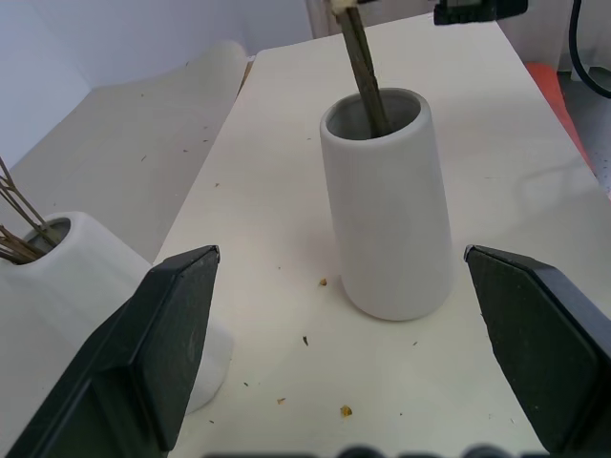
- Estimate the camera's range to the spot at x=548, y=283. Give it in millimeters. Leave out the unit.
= 71
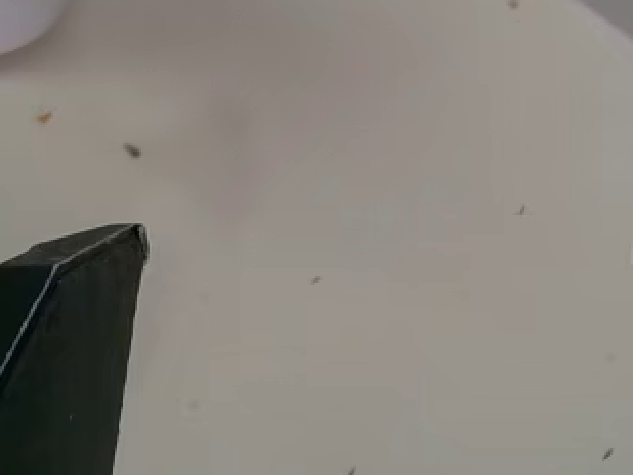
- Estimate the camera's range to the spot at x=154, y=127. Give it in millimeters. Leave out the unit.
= 302
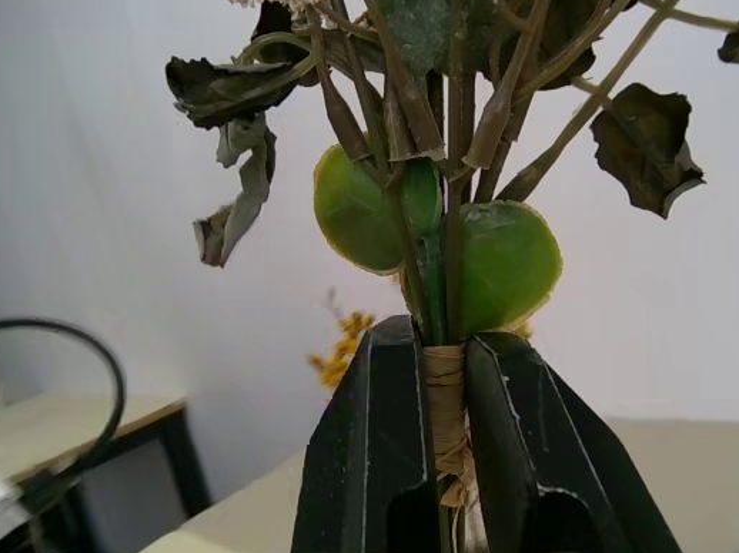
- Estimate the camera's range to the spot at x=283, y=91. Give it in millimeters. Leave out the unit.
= 105
